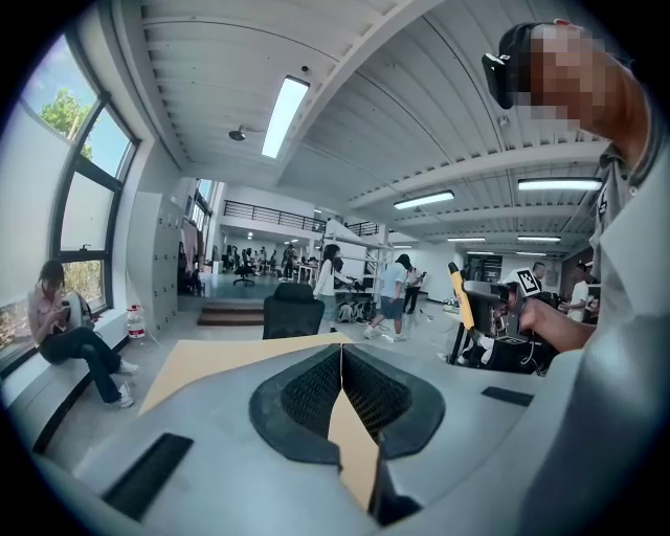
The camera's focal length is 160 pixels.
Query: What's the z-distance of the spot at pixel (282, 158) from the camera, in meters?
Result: Roughly 2.036 m.
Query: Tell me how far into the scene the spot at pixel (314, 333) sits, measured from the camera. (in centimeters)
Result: Roughly 124.1 cm.
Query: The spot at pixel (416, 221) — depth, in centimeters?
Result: Roughly 414.0 cm.
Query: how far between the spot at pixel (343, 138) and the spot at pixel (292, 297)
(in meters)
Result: Roughly 2.045 m.
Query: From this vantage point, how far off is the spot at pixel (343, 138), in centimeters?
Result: Roughly 173.2 cm.
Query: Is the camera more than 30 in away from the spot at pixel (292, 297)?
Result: Yes.
